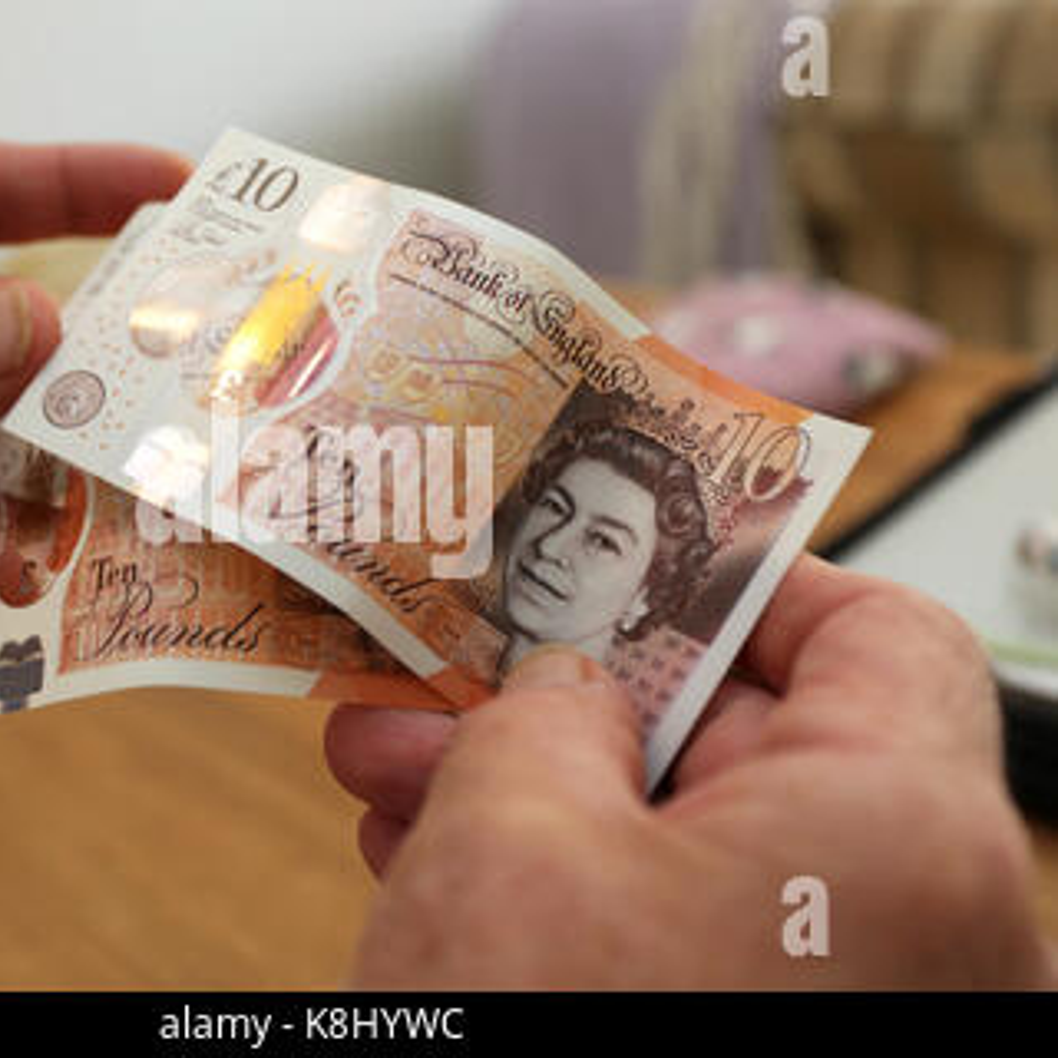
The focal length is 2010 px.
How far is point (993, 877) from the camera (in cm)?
25.3
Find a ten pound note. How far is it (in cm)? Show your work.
Location: (434, 431)
Opposite edges: (84, 292), (778, 576)
Size in the image = √((778 - 84)² + (576 - 292)²) = 750 px
Actual size ≈ 12.3 cm
Distance from the camera = focal length × actual size / size in the image = 2010 × 12.3 / 750 = 33.0 cm
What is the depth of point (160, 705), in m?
0.44
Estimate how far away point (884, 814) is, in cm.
25.3
